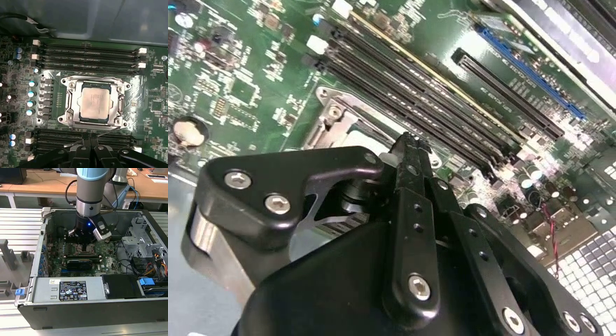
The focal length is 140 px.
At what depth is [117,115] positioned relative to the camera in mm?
199

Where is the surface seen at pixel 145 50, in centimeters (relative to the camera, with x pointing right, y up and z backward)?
(8.4, 4.5, -19.0)

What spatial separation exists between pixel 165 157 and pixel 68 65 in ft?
0.647

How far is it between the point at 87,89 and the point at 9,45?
134 mm

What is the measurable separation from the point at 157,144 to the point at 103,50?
15.8 cm

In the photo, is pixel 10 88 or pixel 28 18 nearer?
pixel 28 18

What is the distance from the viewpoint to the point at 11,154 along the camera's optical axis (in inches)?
7.76

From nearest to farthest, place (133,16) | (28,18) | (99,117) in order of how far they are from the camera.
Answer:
(133,16), (28,18), (99,117)

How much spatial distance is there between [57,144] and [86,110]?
0.065m

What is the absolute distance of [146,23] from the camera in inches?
5.89

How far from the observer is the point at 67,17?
156mm

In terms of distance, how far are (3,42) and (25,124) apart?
4.99 inches

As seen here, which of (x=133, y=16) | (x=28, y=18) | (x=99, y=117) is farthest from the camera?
(x=99, y=117)

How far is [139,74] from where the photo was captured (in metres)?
0.195

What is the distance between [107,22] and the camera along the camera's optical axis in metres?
0.153

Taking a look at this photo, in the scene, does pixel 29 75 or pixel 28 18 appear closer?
pixel 28 18

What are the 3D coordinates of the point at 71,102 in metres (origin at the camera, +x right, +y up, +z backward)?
(-0.017, -0.027, -0.197)

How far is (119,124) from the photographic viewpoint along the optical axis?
198 millimetres

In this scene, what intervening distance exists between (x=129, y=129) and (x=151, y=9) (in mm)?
154

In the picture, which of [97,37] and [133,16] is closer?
[133,16]

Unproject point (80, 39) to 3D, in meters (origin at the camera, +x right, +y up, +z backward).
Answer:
(-0.006, 0.066, -0.209)

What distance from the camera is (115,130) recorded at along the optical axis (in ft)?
0.662

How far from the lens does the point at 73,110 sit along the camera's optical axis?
0.644 feet
